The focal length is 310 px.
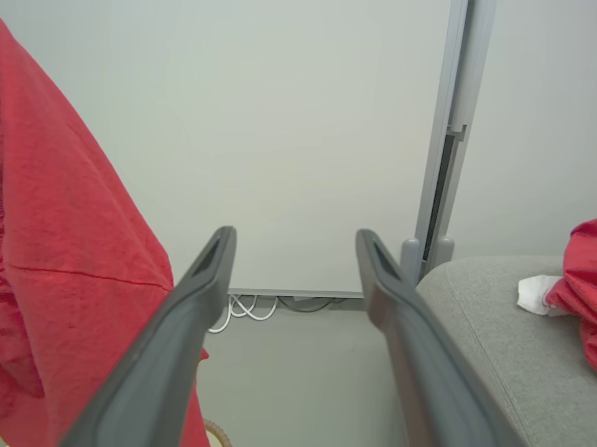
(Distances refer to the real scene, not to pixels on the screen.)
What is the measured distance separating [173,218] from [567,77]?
34.65 inches

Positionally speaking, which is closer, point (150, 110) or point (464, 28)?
point (464, 28)

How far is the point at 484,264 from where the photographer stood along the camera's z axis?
430mm

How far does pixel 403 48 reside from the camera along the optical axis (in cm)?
55.3

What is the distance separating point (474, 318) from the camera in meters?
0.341

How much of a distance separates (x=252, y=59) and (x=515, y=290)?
570mm

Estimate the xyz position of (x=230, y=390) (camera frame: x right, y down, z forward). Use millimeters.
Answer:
(-142, 347, 628)

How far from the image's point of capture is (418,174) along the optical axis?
2.141 feet

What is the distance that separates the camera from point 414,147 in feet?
2.064

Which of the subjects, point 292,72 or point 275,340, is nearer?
point 292,72

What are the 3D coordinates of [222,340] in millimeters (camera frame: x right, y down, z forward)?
(-190, 291, 752)

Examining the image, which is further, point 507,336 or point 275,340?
point 275,340

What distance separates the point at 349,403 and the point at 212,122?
25.06 inches

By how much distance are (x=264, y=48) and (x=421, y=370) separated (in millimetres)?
627

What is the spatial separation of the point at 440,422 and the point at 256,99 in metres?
0.631

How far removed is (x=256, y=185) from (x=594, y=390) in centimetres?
60.3

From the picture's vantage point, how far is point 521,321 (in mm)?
311

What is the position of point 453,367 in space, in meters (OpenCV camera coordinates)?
(0.032, 0.029, 0.061)

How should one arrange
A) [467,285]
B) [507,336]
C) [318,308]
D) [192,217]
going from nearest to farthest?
1. [507,336]
2. [467,285]
3. [192,217]
4. [318,308]

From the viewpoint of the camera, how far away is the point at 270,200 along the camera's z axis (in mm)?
694

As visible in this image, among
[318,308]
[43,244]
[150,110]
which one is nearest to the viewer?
[43,244]

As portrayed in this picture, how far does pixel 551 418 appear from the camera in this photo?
22.5cm

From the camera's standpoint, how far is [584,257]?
0.276m
